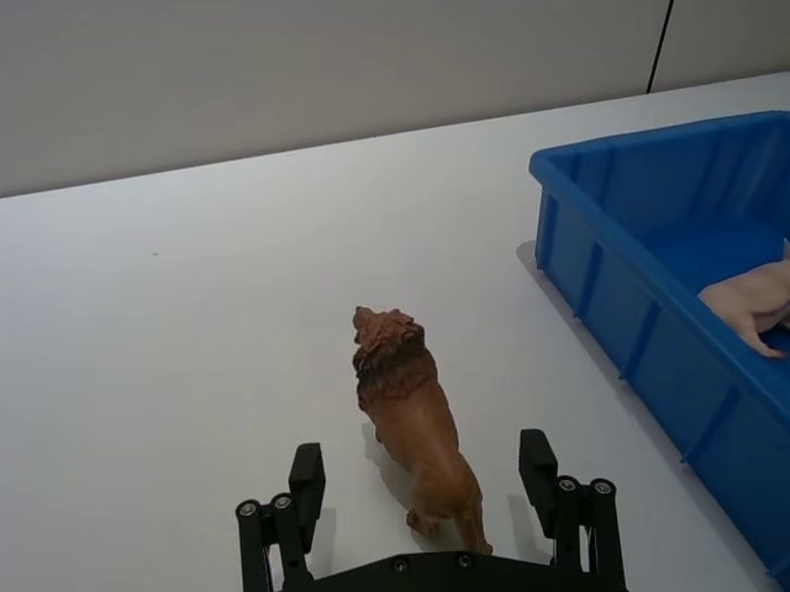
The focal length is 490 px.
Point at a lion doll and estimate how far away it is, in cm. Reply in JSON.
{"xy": [407, 413], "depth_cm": 17.1}
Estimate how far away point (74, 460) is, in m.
0.217
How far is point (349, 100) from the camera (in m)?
0.460
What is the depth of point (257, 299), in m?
0.292
